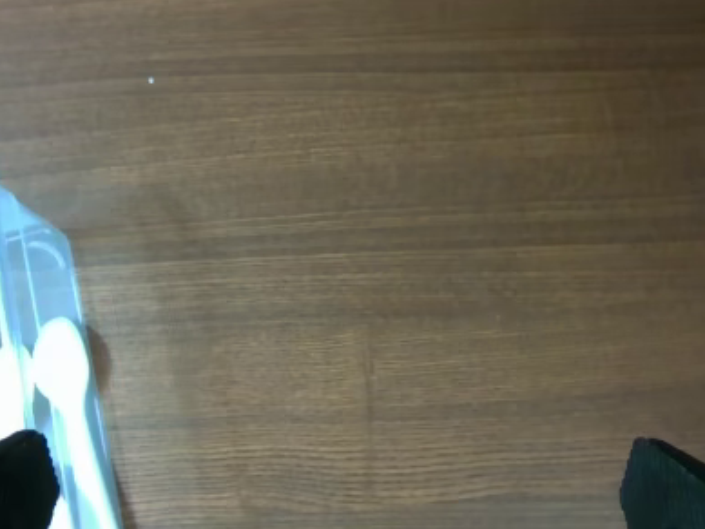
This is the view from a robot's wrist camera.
Question: Pixel (386, 98) is how far from the camera? Round it.
Answer: Roughly 38 cm

Question: Tell me the distance from the viewpoint to pixel (40, 31). Round it.
Answer: Roughly 40 cm

Question: how far apart pixel (386, 98) and pixel (222, 288)
Round it.
Answer: Roughly 16 cm

Question: Which is closer to the camera if you compare pixel (642, 491) and pixel (222, 288)?
Answer: Pixel (642, 491)

Question: How far is it from pixel (671, 95) over to pixel (40, 31)? Round it.
Answer: Roughly 43 cm

Question: I want to know how far pixel (82, 17) is from the camera. Round it.
Answer: Roughly 41 cm

Question: i need the depth for pixel (671, 95)
Round it.
Answer: Roughly 38 cm

Question: I'd like the distance from the camera to pixel (656, 78). Round it.
Answer: Roughly 38 cm

